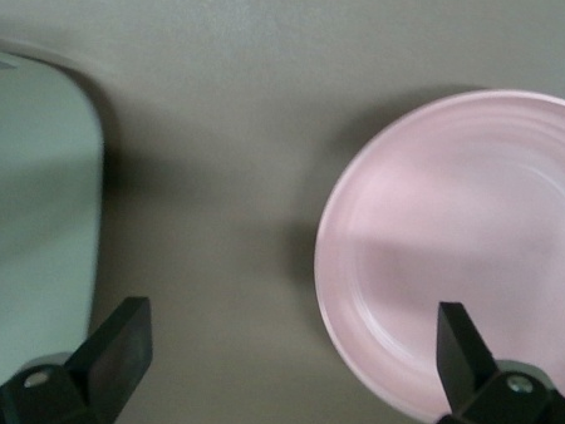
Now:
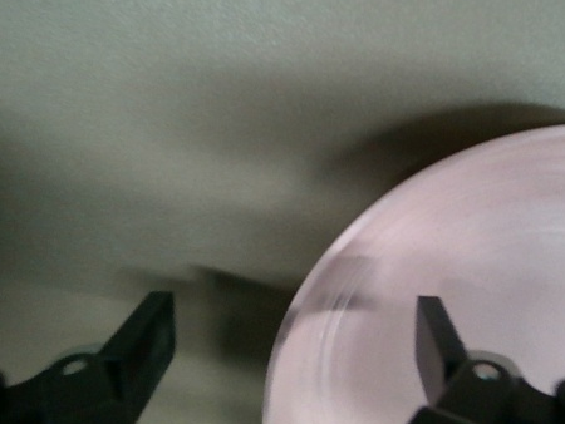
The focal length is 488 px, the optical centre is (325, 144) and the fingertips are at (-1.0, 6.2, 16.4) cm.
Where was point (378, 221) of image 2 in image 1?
[362, 173]
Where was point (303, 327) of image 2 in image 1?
[328, 250]
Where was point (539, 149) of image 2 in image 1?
[457, 110]
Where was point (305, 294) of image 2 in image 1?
[324, 228]
